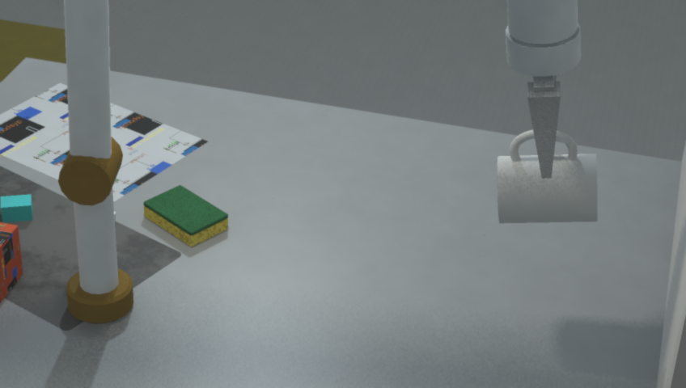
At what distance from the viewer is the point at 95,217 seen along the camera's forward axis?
1623 mm

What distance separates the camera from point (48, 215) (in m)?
1.883

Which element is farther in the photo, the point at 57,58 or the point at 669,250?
the point at 57,58

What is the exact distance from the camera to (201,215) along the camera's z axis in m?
1.853

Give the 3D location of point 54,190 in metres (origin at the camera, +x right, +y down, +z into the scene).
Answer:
(-0.398, -0.005, 1.936)

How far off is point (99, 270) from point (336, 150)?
50.4 centimetres

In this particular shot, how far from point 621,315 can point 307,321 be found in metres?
0.391

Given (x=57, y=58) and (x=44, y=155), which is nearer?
(x=44, y=155)

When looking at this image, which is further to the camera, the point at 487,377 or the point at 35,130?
the point at 35,130

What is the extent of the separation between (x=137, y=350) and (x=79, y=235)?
0.151m

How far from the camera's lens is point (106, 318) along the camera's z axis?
168.3 cm

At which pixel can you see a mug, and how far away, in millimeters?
[547, 194], 1550 millimeters

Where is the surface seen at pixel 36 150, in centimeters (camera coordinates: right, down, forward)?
(-44.2, -6.2, 202.3)

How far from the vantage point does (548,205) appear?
155.4 centimetres

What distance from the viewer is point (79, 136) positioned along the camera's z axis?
1.565 meters

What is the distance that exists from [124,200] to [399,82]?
7.846ft

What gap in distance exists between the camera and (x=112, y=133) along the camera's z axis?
2.071 meters

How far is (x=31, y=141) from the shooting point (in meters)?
2.045
